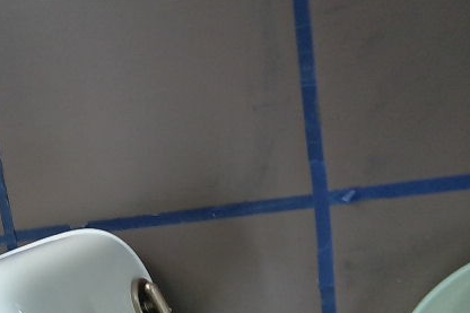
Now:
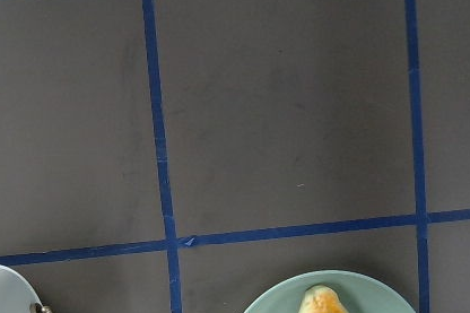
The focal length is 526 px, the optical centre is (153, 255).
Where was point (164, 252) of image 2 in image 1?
[311, 211]
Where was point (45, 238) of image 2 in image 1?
[155, 196]
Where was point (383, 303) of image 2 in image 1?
out of view
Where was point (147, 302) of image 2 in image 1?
[286, 277]
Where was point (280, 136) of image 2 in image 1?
out of view
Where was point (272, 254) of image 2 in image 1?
out of view
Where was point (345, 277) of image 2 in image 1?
out of view
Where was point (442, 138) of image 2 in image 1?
out of view
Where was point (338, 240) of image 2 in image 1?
out of view
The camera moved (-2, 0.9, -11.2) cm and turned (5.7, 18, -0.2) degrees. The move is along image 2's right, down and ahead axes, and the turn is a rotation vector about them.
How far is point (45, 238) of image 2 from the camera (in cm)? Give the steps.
Same point in image 1: (155, 196)
Lens distortion: small
Corrected for the turn = (155, 196) rotated by (-5.7, -18, 0.2) degrees = (-15, 247)
Shift in x = -15 − 45 = -60 px
Pixels from centre = -15 − 153 = -168 px
Depth = (focal length × move right − pixels from centre × move ahead) ÷ shift = (526 × (-2) − (-168) × (-11.2)) ÷ (-60) = (-1052 − 1881.6) ÷ (-60) = -2933.6 ÷ (-60) = 48.9 cm
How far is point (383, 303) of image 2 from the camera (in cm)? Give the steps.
Same point in image 1: out of view, so can't triangulate
Depth by eye ≈ 48.8 cm
